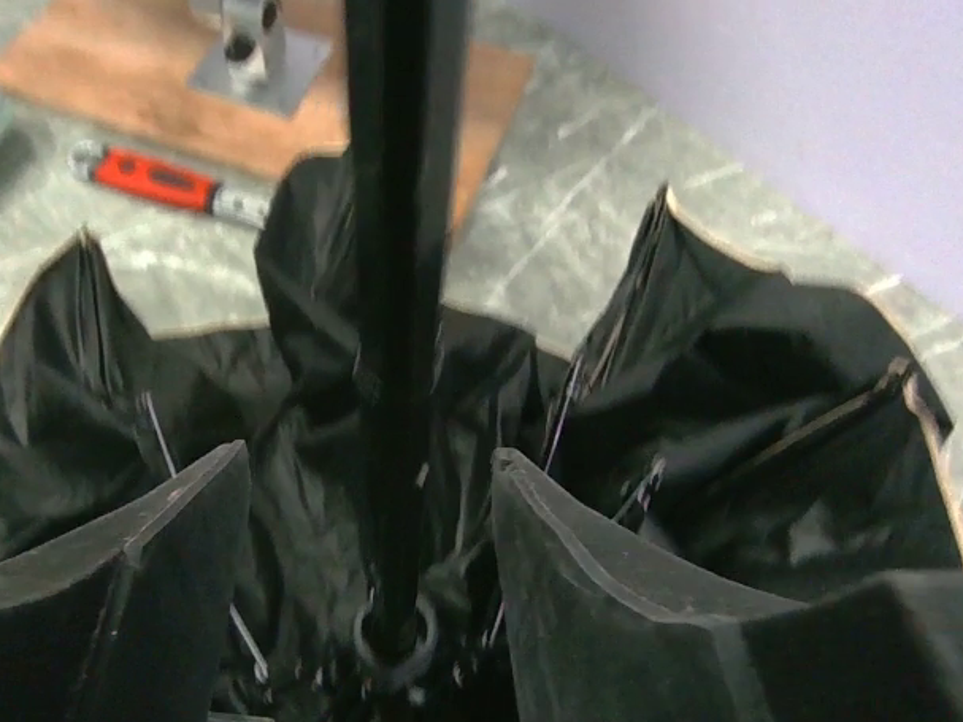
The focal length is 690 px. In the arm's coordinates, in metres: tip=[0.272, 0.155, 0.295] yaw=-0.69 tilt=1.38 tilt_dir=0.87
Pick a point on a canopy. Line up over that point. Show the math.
Canopy: pixel (740, 381)
Going straight down, the gripper lands at: (371, 648)
Error right in the image ≈ 0.194 m
Error up in the image ≈ 0.119 m
Image right, in the arm's axes = (cos(yaw), sin(yaw)) = (cos(-0.69), sin(-0.69)) = (0.771, -0.637)
Image up, in the arm's axes = (-sin(yaw), cos(yaw)) = (0.637, 0.771)
Move = error right · image right + error up · image up = 0.194 · (0.771, -0.637) + 0.119 · (0.637, 0.771) = (0.225, -0.032) m
New position = tip + move = (0.272, 0.155) + (0.225, -0.032) = (0.497, 0.123) m
Distance to move = √(0.225² + (-0.032)²) = 0.227 m
Lined up before moving (within 0.02 m)? 0.227 ≥ 0.02, so no
